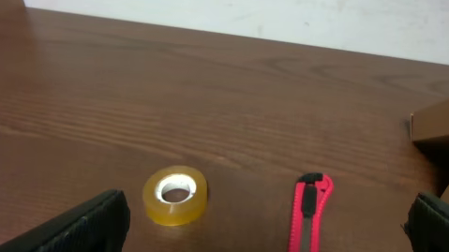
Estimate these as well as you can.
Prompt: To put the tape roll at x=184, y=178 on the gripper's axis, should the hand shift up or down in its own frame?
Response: down

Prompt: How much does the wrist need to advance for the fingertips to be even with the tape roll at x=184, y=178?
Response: 15.5 cm

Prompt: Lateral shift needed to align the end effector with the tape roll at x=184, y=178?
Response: 7.8 cm left

